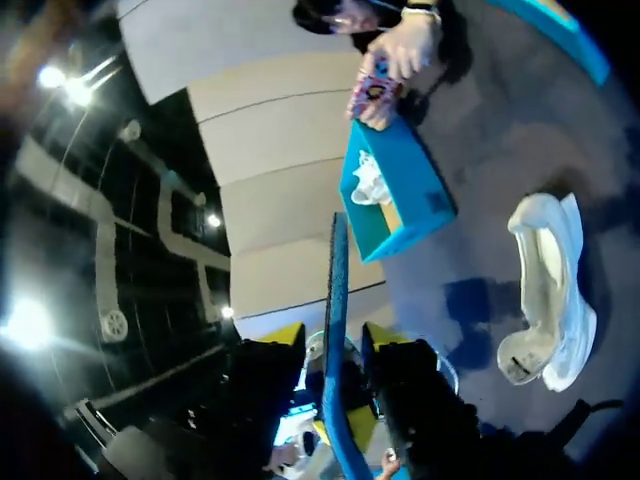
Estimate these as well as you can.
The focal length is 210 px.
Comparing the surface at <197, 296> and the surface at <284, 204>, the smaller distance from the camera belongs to the surface at <284, 204>.
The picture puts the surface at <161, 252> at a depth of 3.56 m.
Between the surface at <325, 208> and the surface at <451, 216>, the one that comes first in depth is the surface at <451, 216>.
